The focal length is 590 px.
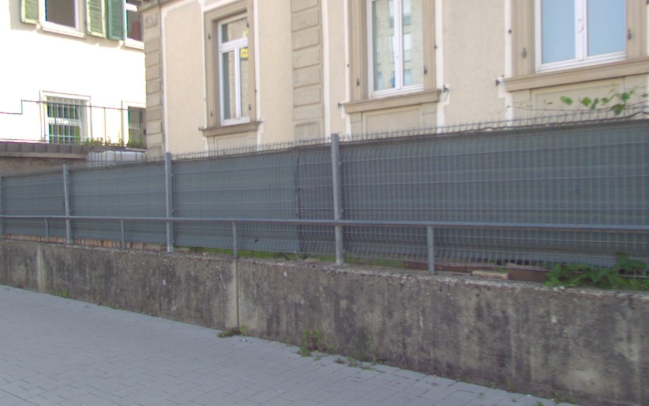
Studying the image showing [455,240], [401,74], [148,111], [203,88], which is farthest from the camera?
[148,111]

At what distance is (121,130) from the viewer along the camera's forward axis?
17.6 m

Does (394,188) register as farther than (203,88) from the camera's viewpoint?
No

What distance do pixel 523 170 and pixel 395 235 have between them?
1.17 m

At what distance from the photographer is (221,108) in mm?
11424

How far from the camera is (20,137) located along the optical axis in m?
15.3

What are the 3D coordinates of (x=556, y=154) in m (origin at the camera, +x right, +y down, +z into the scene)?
(1.54, -0.31, 3.99)

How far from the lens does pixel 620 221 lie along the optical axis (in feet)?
12.0

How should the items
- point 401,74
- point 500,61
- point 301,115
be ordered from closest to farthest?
point 500,61
point 401,74
point 301,115

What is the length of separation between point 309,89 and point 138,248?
356cm

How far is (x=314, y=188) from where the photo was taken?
17.7ft

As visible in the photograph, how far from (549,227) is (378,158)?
1.47 meters

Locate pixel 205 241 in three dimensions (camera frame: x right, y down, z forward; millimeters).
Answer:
(-1296, 410, 6390)

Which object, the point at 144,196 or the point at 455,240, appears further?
the point at 144,196

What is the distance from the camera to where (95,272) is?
7.57 metres

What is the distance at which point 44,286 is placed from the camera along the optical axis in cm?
859

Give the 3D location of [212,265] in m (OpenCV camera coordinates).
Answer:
(-1.15, 0.62, 6.03)

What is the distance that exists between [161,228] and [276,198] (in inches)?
77.7

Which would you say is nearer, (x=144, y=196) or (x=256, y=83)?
(x=144, y=196)

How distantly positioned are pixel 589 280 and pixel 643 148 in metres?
0.85

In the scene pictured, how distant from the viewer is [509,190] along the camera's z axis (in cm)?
421

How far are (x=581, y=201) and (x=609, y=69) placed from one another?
10.0ft

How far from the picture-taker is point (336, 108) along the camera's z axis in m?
8.75
